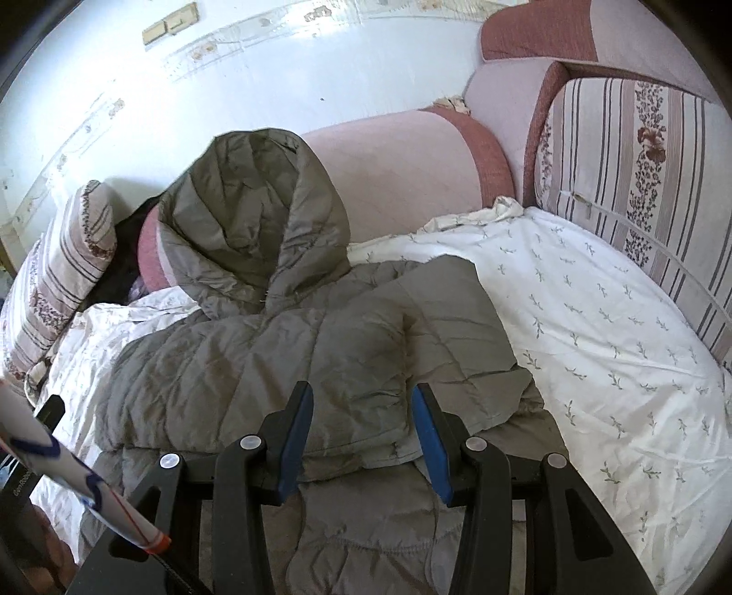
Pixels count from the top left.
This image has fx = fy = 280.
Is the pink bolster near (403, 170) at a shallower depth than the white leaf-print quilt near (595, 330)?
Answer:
No.
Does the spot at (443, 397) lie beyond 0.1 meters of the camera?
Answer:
Yes.
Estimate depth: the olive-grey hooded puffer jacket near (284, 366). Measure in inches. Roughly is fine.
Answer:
The depth is 9 inches.
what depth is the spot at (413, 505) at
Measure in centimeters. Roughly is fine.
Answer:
16 centimeters.
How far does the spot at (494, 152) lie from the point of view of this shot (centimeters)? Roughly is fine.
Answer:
I'd estimate 45 centimeters.
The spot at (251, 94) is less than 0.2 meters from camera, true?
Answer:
No.
